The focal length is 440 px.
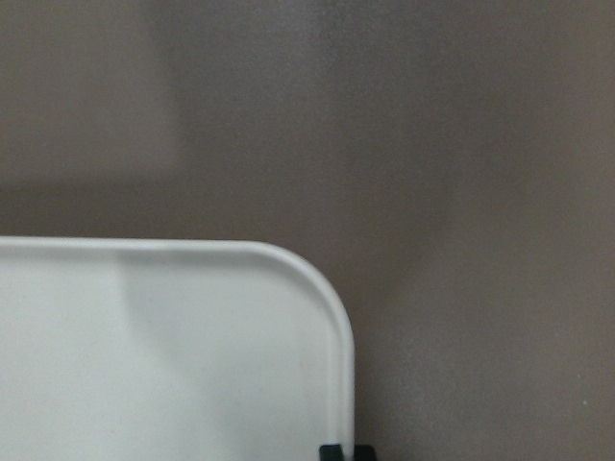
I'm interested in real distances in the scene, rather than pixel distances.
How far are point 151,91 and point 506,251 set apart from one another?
167 millimetres

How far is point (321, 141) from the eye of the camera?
18.9 cm

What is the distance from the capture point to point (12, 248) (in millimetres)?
200

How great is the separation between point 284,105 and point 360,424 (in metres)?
0.147

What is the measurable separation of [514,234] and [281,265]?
0.101m

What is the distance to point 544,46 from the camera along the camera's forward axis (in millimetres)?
179

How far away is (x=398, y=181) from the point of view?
0.189 meters

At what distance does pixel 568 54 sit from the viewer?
179 mm

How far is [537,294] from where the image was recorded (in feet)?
0.629

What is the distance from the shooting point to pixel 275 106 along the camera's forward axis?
0.188 m

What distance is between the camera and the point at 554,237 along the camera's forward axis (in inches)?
7.41

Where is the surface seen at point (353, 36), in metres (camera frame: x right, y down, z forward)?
(0.018, -0.080, 0.183)

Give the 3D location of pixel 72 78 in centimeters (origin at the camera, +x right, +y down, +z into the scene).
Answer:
(-10.2, -6.5, 19.2)

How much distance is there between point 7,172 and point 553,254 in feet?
0.796

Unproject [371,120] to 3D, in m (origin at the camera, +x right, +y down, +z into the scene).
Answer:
(0.026, -0.046, 0.187)

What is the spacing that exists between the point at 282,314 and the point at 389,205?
6.6 cm

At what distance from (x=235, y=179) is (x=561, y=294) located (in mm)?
149

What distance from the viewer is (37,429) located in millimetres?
203
